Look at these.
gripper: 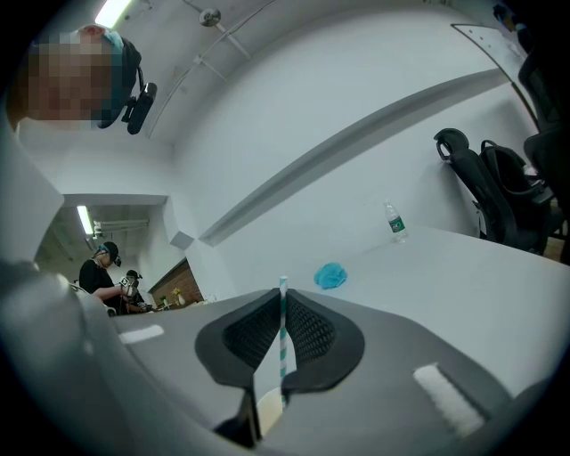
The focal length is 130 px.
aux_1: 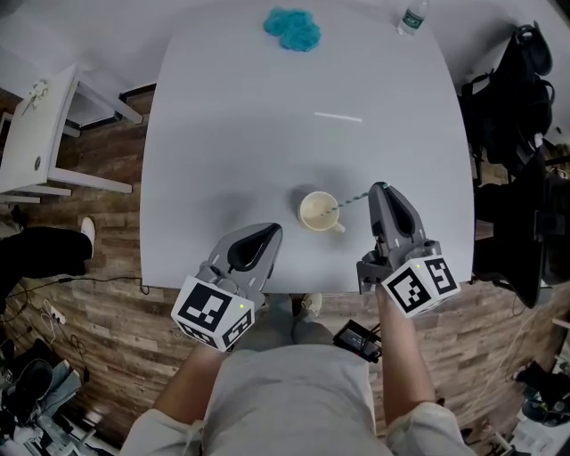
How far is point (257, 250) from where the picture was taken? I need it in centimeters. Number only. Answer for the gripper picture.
125
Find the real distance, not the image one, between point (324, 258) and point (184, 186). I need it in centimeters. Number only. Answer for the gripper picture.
185
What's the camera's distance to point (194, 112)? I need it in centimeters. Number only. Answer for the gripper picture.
137
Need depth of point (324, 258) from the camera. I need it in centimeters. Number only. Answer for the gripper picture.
99
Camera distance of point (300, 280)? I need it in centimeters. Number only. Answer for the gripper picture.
83
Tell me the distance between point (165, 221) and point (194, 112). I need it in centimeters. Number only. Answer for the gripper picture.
160
